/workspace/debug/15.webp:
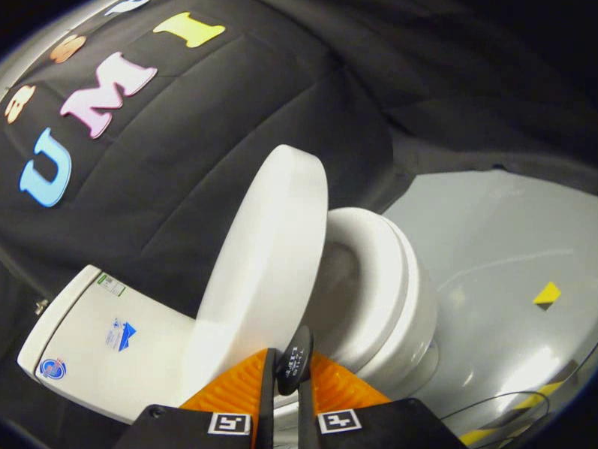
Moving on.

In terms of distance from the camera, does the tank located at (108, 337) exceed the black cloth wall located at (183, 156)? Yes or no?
No
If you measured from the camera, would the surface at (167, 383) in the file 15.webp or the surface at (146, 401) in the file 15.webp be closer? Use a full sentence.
Comparing the surface at (167, 383) in the file 15.webp and the surface at (146, 401) in the file 15.webp, the smaller distance from the camera belongs to the surface at (146, 401) in the file 15.webp.
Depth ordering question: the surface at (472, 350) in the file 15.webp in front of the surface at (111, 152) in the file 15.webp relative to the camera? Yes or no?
Yes
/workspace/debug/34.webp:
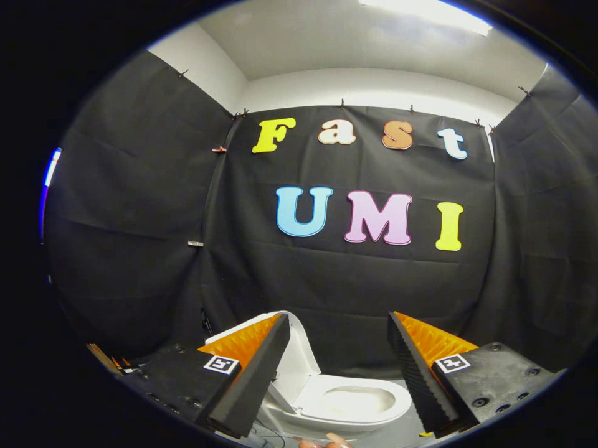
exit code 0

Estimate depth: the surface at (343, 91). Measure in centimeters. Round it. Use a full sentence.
The estimated depth of the surface at (343, 91) from the camera is 143 cm.
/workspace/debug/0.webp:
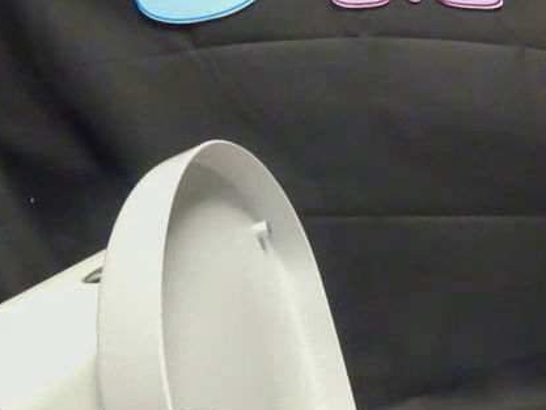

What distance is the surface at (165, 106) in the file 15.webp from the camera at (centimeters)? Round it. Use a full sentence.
From the look of it, the surface at (165, 106) in the file 15.webp is 62 cm from the camera.
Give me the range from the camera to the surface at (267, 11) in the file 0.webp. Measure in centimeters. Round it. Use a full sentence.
Looking through the camera, the surface at (267, 11) in the file 0.webp is about 74 cm away.
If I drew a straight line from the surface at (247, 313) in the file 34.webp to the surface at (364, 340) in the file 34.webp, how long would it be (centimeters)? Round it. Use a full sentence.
The surface at (247, 313) in the file 34.webp and the surface at (364, 340) in the file 34.webp sit about 68 cm from each other.
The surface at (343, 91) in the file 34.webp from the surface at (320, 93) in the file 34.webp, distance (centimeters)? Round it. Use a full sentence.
As the crow flies, the surface at (343, 91) in the file 34.webp to the surface at (320, 93) in the file 34.webp is 21 cm.
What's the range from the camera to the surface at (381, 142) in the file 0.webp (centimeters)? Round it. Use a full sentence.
The scene depth at the surface at (381, 142) in the file 0.webp is 74 cm.
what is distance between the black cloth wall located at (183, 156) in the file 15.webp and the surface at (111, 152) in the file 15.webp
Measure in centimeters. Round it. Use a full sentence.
The 3D distance between the black cloth wall located at (183, 156) in the file 15.webp and the surface at (111, 152) in the file 15.webp comes to 27 cm.
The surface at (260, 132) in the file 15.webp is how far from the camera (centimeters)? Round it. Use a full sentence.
Looking through the camera, the surface at (260, 132) in the file 15.webp is about 71 cm away.
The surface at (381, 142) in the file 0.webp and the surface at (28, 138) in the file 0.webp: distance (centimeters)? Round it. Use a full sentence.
Between the surface at (381, 142) in the file 0.webp and the surface at (28, 138) in the file 0.webp, the distance is 74 cm.
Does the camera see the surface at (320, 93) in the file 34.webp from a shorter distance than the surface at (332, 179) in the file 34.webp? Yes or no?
No
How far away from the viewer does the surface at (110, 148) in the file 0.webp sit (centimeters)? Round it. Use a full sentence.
The distance between the camera and the surface at (110, 148) in the file 0.webp comes out to 82 cm.
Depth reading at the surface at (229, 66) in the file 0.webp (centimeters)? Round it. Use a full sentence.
The camera is separated from the surface at (229, 66) in the file 0.webp by 76 cm.
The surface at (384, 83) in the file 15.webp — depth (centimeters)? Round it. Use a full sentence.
The scene depth at the surface at (384, 83) in the file 15.webp is 66 cm.
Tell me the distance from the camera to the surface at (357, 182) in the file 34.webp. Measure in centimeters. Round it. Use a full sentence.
The distance from the camera to the surface at (357, 182) in the file 34.webp is 109 cm.
